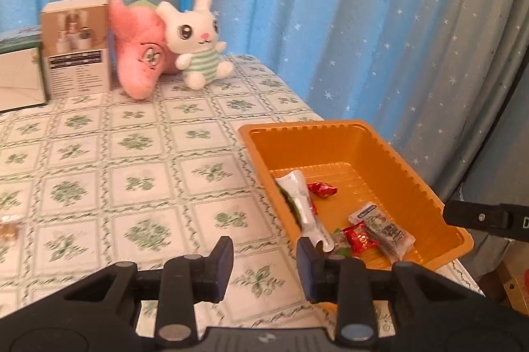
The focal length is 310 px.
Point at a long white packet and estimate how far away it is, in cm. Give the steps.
Position in the image: (302, 202)
Endpoints: (287, 173), (319, 243)
Span in the image = √((319 − 287)² + (243 − 173)²) = 77 px
Real span ≈ 9.4 cm
Distance from the camera = focal length × real span ÷ span in the image = 310 × 9.4 ÷ 77 = 37.8 cm
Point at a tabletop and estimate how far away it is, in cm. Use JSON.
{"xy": [108, 163], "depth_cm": 40.0}
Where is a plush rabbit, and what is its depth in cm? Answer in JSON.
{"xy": [195, 38], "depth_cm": 54.4}
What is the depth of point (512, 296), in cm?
91.2
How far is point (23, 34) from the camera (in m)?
0.462
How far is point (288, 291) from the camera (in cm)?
30.3
